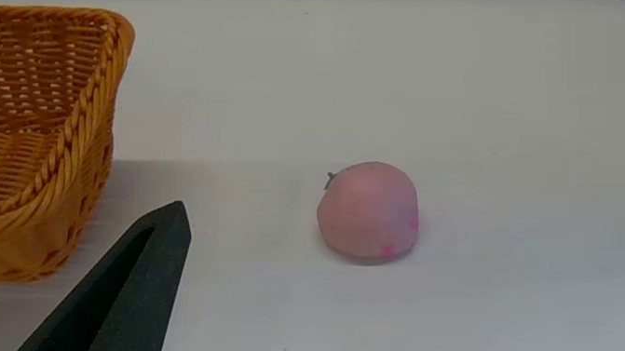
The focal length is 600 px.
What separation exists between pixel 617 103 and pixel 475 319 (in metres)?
0.266

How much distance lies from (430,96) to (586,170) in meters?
0.147

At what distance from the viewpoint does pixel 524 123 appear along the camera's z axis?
471mm

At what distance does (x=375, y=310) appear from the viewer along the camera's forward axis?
13.20 inches

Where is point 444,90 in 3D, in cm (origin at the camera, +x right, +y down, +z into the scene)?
(11.4, -7.1, 51.6)

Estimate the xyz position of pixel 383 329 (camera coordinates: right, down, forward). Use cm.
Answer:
(3.9, 8.5, 32.4)

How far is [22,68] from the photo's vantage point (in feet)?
1.447

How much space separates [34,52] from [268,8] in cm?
29.2

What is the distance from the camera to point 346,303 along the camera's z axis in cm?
34.1

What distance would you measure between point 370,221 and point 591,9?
1.429 ft

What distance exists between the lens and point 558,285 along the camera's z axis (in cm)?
33.8

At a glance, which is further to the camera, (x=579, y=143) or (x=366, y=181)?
(x=579, y=143)

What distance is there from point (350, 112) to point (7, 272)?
277 millimetres

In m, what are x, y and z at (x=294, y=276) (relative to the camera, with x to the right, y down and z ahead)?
(-0.010, 0.061, 0.361)

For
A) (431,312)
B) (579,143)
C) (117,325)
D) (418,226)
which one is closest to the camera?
(117,325)

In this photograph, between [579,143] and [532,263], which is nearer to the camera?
[532,263]

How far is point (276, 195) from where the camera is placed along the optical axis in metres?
0.421

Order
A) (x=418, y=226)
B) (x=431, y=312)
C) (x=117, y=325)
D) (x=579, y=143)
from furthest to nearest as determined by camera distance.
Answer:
(x=579, y=143)
(x=418, y=226)
(x=431, y=312)
(x=117, y=325)

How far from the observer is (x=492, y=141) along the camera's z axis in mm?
456

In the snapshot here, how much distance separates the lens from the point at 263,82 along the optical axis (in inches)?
21.49

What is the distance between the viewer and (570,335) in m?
0.310

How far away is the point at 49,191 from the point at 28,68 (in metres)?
0.171

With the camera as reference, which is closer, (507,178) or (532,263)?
(532,263)
